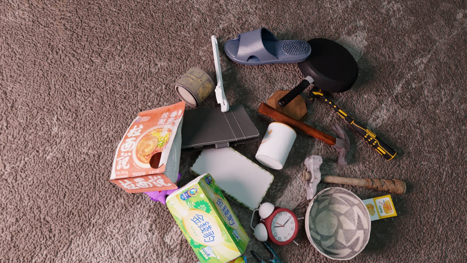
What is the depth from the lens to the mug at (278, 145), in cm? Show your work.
Opposite edges: (285, 124), (266, 166)
Actual size across the line of sight: about 12.7 cm
Size in pixels = sqrt((285 - 266)^2 + (166 - 124)^2) = 46 px
Focal length: about 330 px
Depth = focal length * actual size / size in pixels = 330 * 12.7 / 46 = 91.1 cm
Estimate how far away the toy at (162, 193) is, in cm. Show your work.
Opposite edges: (145, 193), (180, 173)
Actual size across the line of sight: about 10.1 cm
Size in pixels = sqrt((180 - 145)^2 + (193 - 173)^2) = 40 px
Depth = focal length * actual size / size in pixels = 330 * 10.1 / 40 = 83.3 cm
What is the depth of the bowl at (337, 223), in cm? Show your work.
Opposite edges: (337, 187), (337, 260)
Actual size across the line of sight: about 19.0 cm
Size in pixels = 260 - 187 = 73 px
Depth = focal length * actual size / size in pixels = 330 * 19.0 / 73 = 85.9 cm
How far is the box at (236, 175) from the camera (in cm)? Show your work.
Opposite edges: (200, 153), (264, 195)
Actual size across the line of sight: about 20.3 cm
Size in pixels = sqrt((264 - 200)^2 + (195 - 153)^2) = 77 px
Depth = focal length * actual size / size in pixels = 330 * 20.3 / 77 = 87.0 cm
